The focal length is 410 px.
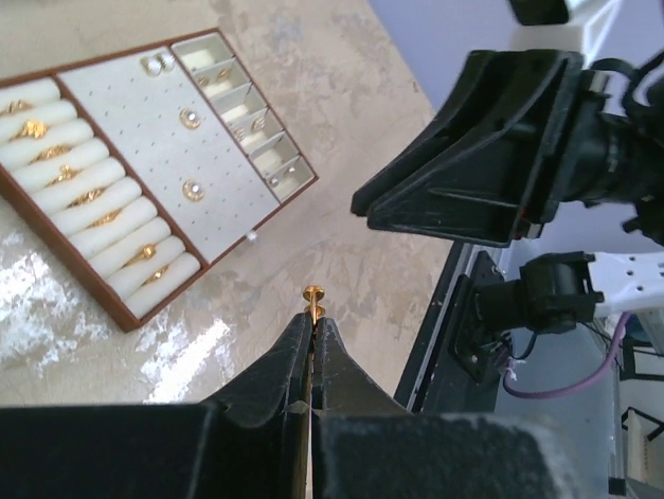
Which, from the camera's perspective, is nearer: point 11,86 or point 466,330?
point 11,86

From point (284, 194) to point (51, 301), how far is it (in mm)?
195

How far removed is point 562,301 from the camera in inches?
17.51

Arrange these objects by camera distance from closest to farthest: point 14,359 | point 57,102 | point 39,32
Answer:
point 14,359 → point 57,102 → point 39,32

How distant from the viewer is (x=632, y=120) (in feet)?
0.762

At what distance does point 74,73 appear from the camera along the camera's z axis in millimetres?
259

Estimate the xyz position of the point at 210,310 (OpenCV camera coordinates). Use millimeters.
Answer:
(-89, 45, 303)

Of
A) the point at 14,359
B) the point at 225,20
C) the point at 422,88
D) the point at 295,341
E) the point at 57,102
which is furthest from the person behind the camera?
the point at 422,88

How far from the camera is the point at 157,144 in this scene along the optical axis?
0.284 metres

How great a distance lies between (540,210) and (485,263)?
40.8 cm

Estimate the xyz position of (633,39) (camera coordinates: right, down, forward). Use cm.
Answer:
(40.1, -27.9, 54.1)

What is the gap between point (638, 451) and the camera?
6.430 feet

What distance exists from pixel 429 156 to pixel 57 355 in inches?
9.38

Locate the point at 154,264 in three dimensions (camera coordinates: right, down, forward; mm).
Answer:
(-112, 9, 261)

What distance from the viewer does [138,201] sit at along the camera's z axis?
265mm

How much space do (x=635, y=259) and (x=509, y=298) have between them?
14.0 cm

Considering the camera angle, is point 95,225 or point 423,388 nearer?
point 95,225

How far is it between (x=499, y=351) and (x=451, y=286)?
11.2cm

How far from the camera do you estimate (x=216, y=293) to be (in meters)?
0.310

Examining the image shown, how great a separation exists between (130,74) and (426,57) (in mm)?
514

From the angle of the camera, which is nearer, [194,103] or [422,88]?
[194,103]

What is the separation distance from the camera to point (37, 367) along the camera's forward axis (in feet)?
0.734

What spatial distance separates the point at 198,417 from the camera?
0.112 ft
